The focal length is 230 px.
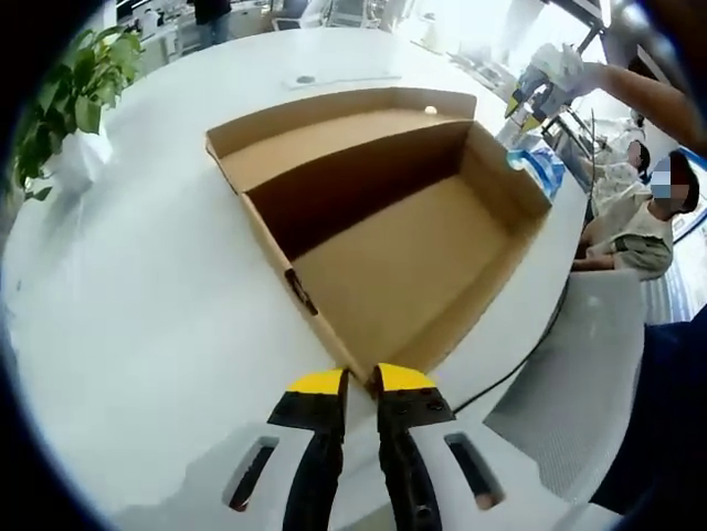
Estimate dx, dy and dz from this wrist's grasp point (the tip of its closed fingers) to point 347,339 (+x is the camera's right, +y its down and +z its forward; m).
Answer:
(-0.011, 0.014, 0.070)

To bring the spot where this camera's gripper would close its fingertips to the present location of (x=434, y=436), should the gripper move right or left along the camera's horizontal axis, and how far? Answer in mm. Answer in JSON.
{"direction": "right", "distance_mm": 24}

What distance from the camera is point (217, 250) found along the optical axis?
19.9 cm

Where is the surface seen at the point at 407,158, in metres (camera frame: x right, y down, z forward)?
(0.047, -0.111, 0.226)

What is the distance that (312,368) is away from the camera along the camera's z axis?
181mm

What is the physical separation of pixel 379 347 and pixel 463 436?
147 millimetres

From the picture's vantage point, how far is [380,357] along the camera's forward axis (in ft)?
0.630

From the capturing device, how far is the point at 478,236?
27.2cm

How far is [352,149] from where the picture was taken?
0.552 feet

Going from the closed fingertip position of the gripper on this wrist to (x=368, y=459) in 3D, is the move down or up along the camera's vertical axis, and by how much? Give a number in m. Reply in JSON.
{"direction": "down", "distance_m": 0.127}

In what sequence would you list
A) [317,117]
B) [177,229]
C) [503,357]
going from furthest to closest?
1. [317,117]
2. [503,357]
3. [177,229]

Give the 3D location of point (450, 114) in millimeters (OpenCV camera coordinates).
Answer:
(124, -211, 265)

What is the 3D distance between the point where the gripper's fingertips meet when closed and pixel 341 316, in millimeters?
78

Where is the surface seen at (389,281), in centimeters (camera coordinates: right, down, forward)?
(2.6, 1.7, 22.3)

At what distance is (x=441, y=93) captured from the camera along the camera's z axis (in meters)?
0.258

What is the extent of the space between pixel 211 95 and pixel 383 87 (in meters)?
0.330

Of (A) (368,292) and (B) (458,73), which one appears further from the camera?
(B) (458,73)

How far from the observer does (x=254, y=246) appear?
0.210 metres

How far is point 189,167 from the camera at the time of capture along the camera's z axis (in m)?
0.226

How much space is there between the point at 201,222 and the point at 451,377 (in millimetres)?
306

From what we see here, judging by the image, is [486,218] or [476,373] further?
[486,218]

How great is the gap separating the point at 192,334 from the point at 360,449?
0.604 ft

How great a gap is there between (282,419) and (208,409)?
6.19 inches

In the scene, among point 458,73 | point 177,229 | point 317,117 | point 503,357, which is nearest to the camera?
point 177,229

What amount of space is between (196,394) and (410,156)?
0.317 metres

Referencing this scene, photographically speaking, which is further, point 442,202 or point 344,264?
point 442,202

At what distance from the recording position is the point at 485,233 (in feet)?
0.908
